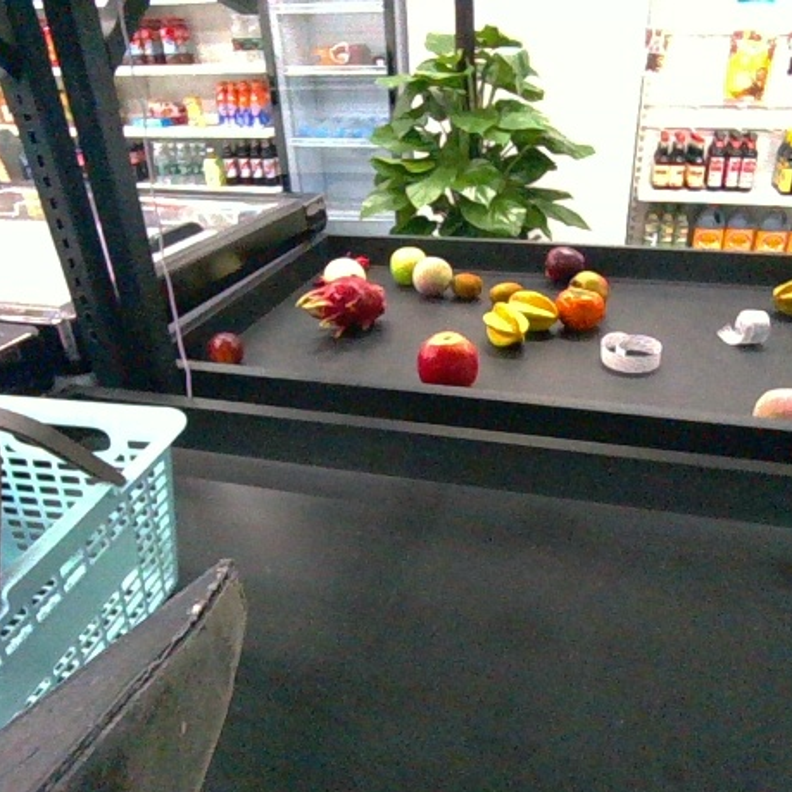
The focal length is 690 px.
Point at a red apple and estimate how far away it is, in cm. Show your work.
Pixel: (447, 361)
Edge pixels: (418, 358), (478, 358)
Span in pixels = 478 - 418 = 60 px
True span ≈ 9.4 cm
Depth = focal length * true span / span in pixels = 690 * 9.4 / 60 = 108.1 cm
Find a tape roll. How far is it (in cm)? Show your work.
Pixel: (623, 352)
Edge pixels: (601, 349), (659, 358)
Span in pixels = sqrt((659 - 601)^2 + (358 - 349)^2) = 59 px
True span ≈ 9.6 cm
Depth = focal length * true span / span in pixels = 690 * 9.6 / 59 = 112.3 cm
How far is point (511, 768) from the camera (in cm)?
53.0
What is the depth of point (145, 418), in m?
0.599
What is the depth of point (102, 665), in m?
0.074
